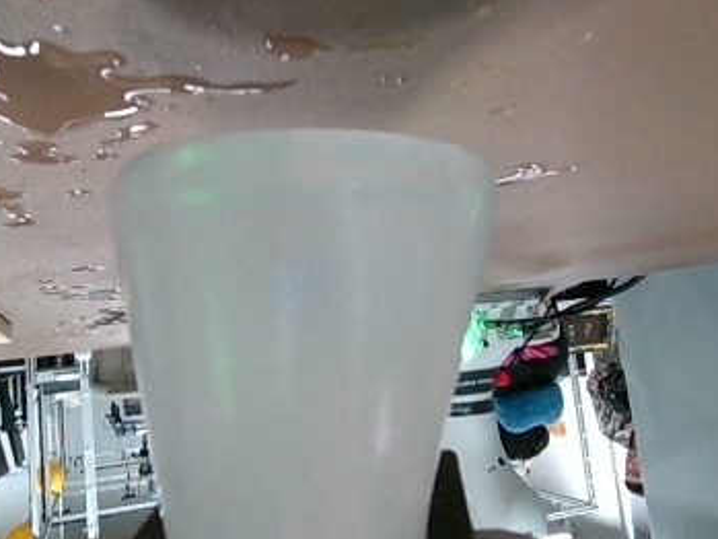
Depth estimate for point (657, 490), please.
About 212.7 centimetres.
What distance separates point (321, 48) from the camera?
About 16.2 centimetres.
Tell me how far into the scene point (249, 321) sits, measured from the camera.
About 10.8 centimetres.
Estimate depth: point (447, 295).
About 12.2 centimetres.
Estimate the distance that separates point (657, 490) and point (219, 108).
About 218.7 centimetres.
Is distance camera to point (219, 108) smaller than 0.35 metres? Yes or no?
Yes.
